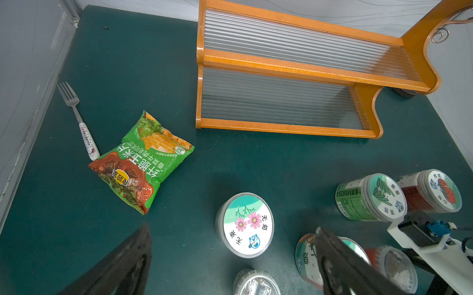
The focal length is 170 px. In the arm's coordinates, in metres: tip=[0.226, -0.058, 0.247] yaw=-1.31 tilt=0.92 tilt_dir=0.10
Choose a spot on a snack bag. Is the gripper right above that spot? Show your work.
Snack bag: at (143, 163)
Spot straight below the gripper: (208, 227)
Gap right in the image ≈ -0.119 m
Gap up in the image ≈ 0.096 m
Image right, in the arm's axes = (cos(yaw), sin(yaw)) = (cos(-1.31), sin(-1.31)) = (0.258, -0.966)
Image up, in the arm's axes = (-sin(yaw), cos(yaw)) = (0.966, 0.258)
Move = gap right × image right + gap up × image up = -0.119 × (0.258, -0.966) + 0.096 × (0.966, 0.258) = (0.062, 0.140) m
Goal = tip + move = (0.226, -0.058) + (0.062, 0.140) = (0.288, 0.082) m
Distance to move = √(0.062² + 0.140²) = 0.153 m
Lined up (within 0.02 m)? 0.153 ≥ 0.02, so no
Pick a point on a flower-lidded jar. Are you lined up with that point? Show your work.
Flower-lidded jar: at (244, 224)
Spot straight below the gripper: (208, 227)
Gap right in the image ≈ 0.047 m
Gap up in the image ≈ 0.004 m
Image right, in the arm's axes = (cos(yaw), sin(yaw)) = (cos(-1.31), sin(-1.31)) = (0.258, -0.966)
Image up, in the arm's axes = (-sin(yaw), cos(yaw)) = (0.966, 0.258)
Move = gap right × image right + gap up × image up = 0.047 × (0.258, -0.966) + 0.004 × (0.966, 0.258) = (0.016, -0.044) m
Goal = tip + move = (0.226, -0.058) + (0.016, -0.044) = (0.242, -0.102) m
Distance to move = √(0.016² + (-0.044)²) = 0.047 m
Lined up (within 0.02 m)? 0.047 ≥ 0.02, so no
